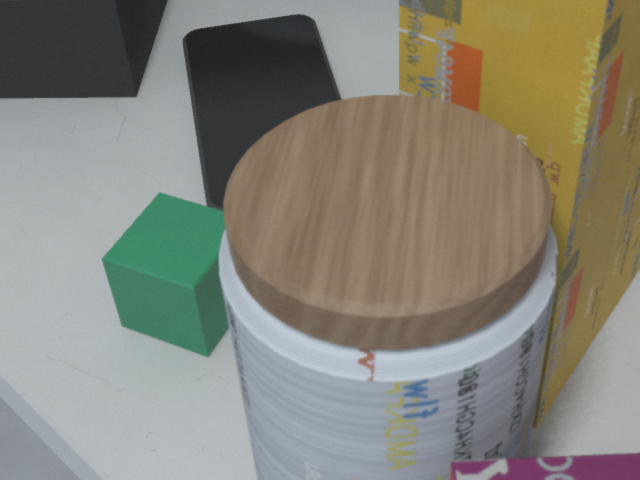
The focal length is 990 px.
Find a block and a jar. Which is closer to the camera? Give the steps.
Block: at (171, 274), depth ≈ 35.3 cm
Jar: at (387, 290), depth ≈ 21.4 cm
Depths: 21.4 < 35.3
Closer to the camera: jar
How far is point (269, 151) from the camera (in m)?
0.25
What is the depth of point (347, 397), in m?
0.23
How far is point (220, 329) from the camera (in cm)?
37.8
